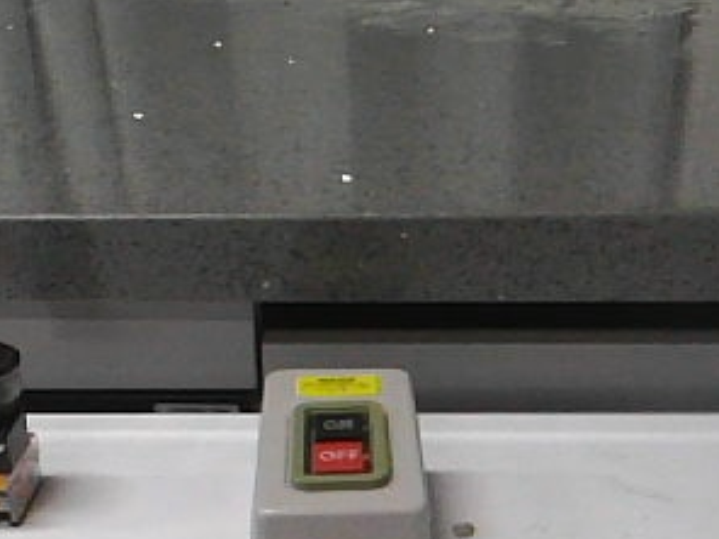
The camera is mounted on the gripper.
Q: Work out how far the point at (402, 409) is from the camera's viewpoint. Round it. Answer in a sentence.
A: It's about 0.44 metres away.
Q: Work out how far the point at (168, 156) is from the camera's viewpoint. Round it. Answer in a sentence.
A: It's about 0.58 metres away.
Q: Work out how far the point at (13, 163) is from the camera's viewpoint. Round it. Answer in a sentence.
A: It's about 0.57 metres away.
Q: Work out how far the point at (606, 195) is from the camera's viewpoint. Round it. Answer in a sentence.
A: It's about 0.52 metres away.
